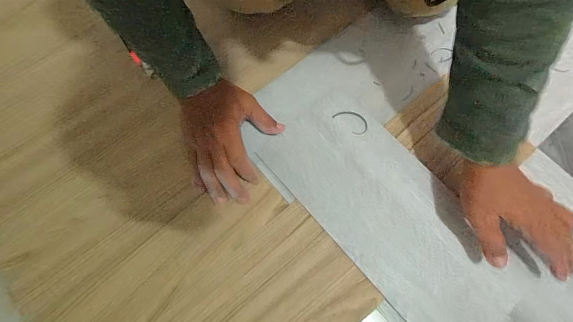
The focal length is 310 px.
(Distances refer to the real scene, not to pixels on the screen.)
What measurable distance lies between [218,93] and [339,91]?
0.167 m

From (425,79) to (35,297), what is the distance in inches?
22.04

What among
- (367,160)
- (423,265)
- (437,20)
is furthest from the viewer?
(437,20)

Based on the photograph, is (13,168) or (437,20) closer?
(13,168)

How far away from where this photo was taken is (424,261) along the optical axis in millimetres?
358

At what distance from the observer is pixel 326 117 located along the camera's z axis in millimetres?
412

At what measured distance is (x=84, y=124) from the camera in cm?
41.0

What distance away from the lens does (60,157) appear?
15.68 inches

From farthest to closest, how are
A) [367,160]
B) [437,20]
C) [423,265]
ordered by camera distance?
1. [437,20]
2. [367,160]
3. [423,265]

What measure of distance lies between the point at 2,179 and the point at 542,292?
2.189 ft

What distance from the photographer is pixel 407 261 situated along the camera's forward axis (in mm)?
358

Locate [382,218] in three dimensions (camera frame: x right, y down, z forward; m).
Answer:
(0.117, 0.070, 0.374)

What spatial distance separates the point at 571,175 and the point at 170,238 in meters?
0.521

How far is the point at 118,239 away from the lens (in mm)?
372

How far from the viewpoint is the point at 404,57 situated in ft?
1.455

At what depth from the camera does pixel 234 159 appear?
0.366 metres

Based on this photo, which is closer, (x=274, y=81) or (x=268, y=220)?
(x=268, y=220)

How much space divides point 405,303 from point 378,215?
100mm

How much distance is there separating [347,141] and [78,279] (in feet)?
1.202

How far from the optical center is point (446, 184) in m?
0.384

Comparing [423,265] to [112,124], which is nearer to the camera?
[423,265]

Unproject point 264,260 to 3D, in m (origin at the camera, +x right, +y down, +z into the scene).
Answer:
(-0.026, 0.118, 0.362)

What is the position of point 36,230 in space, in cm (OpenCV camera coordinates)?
(-30.4, 8.5, 37.2)
